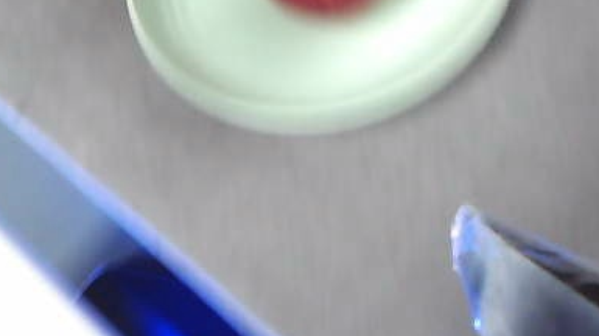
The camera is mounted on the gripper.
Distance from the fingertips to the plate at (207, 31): 26 cm.
